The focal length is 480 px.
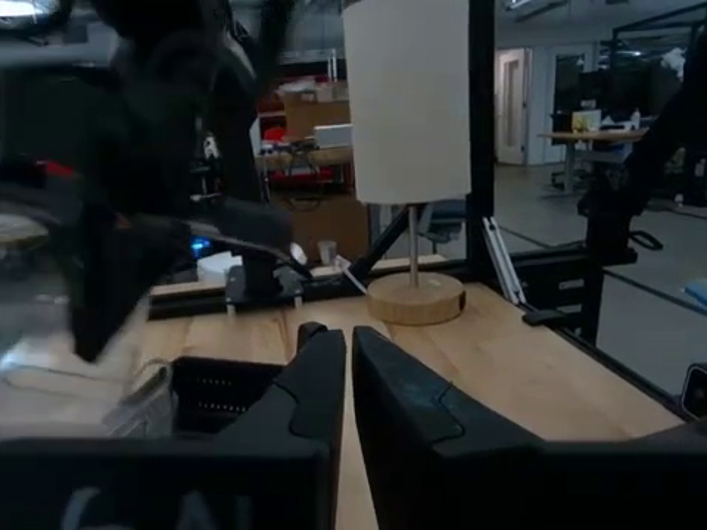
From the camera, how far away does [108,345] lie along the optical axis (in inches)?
9.58

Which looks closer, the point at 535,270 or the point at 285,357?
the point at 285,357

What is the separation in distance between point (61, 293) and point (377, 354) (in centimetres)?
22.2

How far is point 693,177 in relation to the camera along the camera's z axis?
4675mm

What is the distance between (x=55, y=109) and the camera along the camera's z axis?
0.615 ft

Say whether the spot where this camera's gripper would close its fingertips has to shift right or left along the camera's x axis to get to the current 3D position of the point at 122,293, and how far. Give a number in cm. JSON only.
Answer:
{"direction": "left", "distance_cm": 12.2}

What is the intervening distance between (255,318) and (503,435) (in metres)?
0.711

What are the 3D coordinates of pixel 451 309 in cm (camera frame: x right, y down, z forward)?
(14.1, 6.6, 71.0)

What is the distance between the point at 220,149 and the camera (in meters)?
0.569

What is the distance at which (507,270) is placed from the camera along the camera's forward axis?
79.3 cm

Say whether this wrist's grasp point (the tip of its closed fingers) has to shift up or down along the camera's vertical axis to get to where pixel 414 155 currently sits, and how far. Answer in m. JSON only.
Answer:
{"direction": "up", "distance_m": 0.161}

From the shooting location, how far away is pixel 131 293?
9.53 inches

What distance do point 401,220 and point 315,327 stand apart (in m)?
0.267

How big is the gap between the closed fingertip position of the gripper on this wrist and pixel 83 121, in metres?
0.161

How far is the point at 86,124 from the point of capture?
7.52 inches

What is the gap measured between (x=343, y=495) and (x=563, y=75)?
5710 millimetres

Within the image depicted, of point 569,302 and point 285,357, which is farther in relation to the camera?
point 569,302

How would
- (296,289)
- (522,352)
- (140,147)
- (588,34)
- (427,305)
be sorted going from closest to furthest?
(140,147), (522,352), (427,305), (296,289), (588,34)

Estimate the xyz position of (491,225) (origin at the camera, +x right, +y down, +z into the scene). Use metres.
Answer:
(0.231, -0.066, 0.833)

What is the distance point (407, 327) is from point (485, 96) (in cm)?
37.5

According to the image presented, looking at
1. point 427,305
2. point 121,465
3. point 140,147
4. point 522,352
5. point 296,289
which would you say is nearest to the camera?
point 121,465

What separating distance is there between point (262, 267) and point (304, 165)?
169.8 cm

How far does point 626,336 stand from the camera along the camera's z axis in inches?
101.55

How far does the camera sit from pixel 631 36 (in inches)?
196.93

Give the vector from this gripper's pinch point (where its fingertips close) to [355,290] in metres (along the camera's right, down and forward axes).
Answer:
(0.002, 0.025, 0.717)

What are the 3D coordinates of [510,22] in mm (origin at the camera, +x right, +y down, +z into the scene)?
(1618, -2520, 5112)

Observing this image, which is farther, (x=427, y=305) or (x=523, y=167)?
(x=523, y=167)
